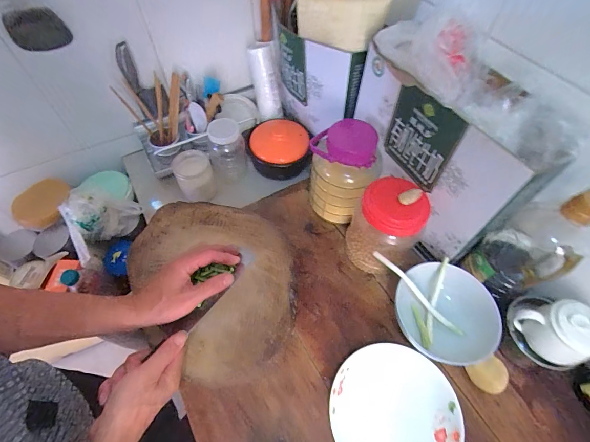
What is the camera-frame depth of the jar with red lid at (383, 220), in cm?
59.9
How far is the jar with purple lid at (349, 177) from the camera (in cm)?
65.1
